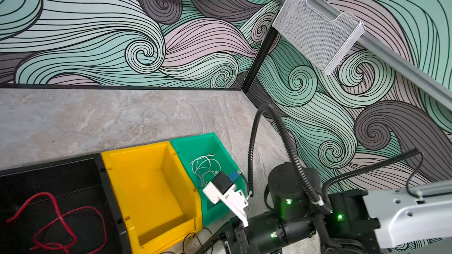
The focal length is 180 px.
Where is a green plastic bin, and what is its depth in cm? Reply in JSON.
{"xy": [191, 147], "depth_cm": 44.3}
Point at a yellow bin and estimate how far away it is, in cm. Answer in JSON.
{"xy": [156, 193], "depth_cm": 38.5}
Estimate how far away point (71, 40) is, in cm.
43.1
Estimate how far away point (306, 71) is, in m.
0.719
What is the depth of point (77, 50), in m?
0.450
